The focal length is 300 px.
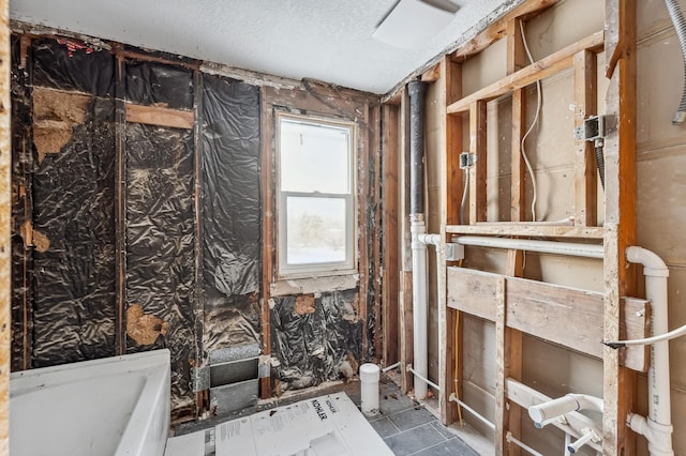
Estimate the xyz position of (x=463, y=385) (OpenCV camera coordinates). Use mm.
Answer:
(757, 993, 1889)

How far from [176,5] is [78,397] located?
6.59 feet

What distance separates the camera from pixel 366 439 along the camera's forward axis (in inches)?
68.3

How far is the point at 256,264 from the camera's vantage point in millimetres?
2131

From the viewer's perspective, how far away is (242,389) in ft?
6.79

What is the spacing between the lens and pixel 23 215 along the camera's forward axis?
1.59 meters

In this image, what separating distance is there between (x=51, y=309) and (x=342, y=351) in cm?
185

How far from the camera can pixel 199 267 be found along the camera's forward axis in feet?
6.47

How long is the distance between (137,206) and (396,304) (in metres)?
2.03

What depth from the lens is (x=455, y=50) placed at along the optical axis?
183 centimetres

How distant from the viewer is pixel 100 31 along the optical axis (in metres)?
1.69

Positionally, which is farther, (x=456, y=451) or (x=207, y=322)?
(x=207, y=322)

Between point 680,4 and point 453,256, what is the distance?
4.24 ft

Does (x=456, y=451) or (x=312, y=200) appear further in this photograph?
(x=312, y=200)

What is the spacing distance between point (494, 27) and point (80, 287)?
106 inches

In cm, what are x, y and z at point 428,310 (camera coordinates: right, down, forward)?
(63, 61, 221)

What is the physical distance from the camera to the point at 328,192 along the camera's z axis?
2.39 meters

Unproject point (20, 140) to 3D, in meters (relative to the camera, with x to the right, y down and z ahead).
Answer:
(-1.70, -0.46, 1.59)

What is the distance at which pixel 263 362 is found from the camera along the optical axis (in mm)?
2133

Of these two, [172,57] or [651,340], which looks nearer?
[651,340]

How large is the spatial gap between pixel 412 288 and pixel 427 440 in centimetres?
93
